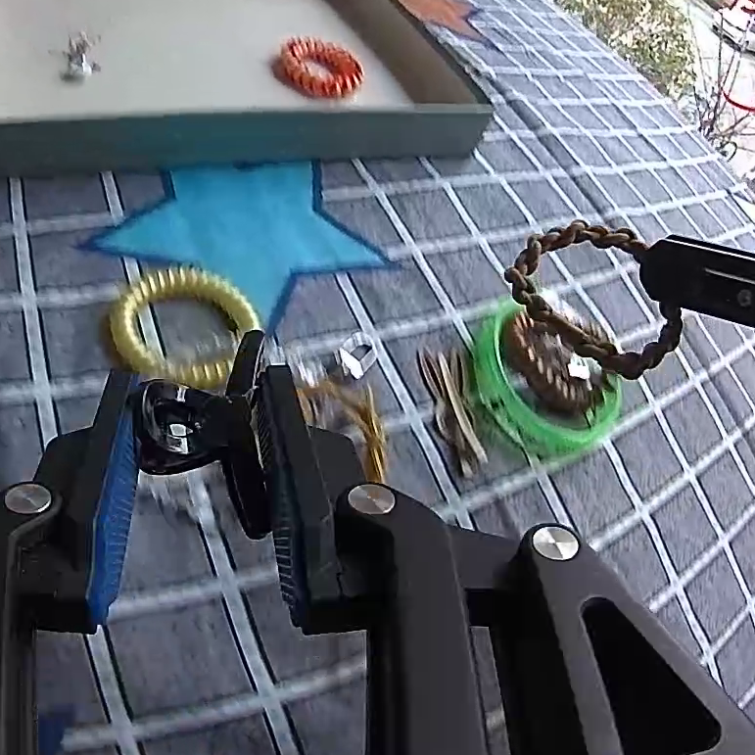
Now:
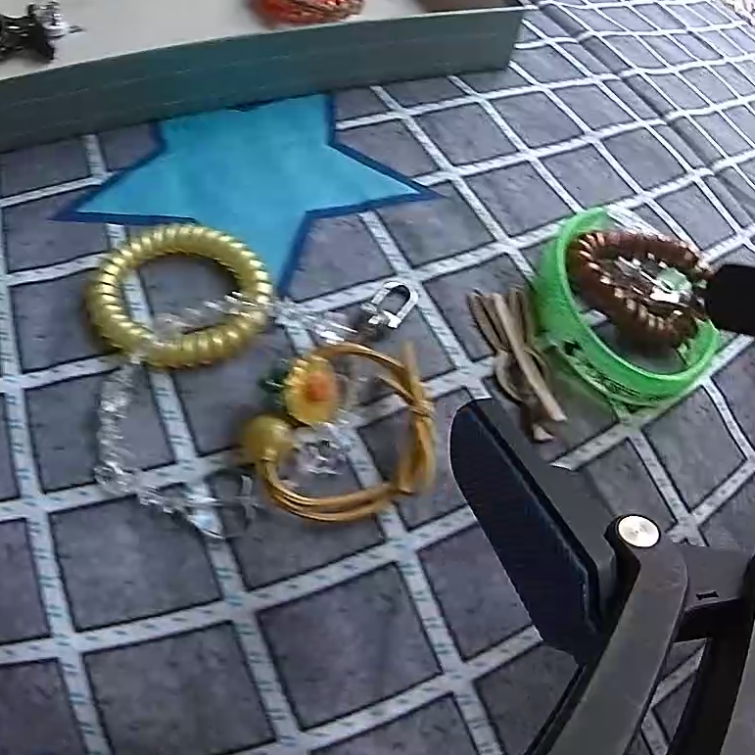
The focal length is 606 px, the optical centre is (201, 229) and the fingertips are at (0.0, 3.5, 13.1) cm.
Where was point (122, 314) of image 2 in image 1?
[140, 342]
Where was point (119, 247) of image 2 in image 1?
[135, 281]
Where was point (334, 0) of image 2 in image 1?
[333, 80]
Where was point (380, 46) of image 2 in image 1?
[366, 129]
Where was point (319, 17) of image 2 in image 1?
[320, 95]
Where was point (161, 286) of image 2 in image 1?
[170, 320]
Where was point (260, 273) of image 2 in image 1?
[255, 320]
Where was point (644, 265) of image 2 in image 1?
[564, 343]
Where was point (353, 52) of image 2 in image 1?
[344, 131]
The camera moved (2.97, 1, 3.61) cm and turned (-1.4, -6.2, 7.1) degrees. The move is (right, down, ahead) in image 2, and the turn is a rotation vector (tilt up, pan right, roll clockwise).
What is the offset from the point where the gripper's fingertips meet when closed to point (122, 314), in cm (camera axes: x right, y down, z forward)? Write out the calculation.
Same point in image 1: (140, 342)
Lens distortion: small
Without the rotation = (140, 342) rotated by (1.4, 6.2, -7.1) degrees = (219, 329)
Shift in x = 219 - 122 = 97 px
Pixels from centre = 219 - 201 = 18 px
Depth = (focal length * move right - pixels from centre * move ahead) / shift = (606 * 2.97 - 18 * 3.61) / 97 = (1799.82 - 64.98) / 97 = 1734.84 / 97 = 17.9 cm
Right of the camera = (x - centre x) * depth / focal length = (122 - 201) * 17.9 / 606 = -2.3 cm
Down from the camera = (y - centre y) * depth / focal length = (314 - 229) * 17.9 / 606 = 2.5 cm
From the fingertips = (right, down, depth) - fingertips = (-2.3, 2.5, 17.9) - (0.0, 3.5, 13.1) = (-2.3, -1.0, 4.8) cm
Would the fingertips close on that exact spot? no
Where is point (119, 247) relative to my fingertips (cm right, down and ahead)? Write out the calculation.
Same point in image 1: (135, 281)
Lens distortion: small
Without the rotation = (135, 281) rotated by (1.4, 6.2, -7.1) degrees = (207, 270)
Shift in x = 207 - 119 = 88 px
Pixels from centre = 207 - 201 = 6 px
Depth = (focal length * move right - pixels from centre * move ahead) / shift = (606 * 2.97 - 6 * 3.61) / 88 = (1799.82 - 21.66) / 88 = 1778.16 / 88 = 20.2 cm
Right of the camera = (x - centre x) * depth / focal length = (119 - 201) * 20.2 / 606 = -2.7 cm
Down from the camera = (y - centre y) * depth / focal length = (247 - 229) * 20.2 / 606 = 0.6 cm
From the fingertips = (right, down, depth) - fingertips = (-2.7, 0.6, 20.2) - (0.0, 3.5, 13.1) = (-2.7, -2.9, 7.1) cm
Would the fingertips close on that exact spot? no
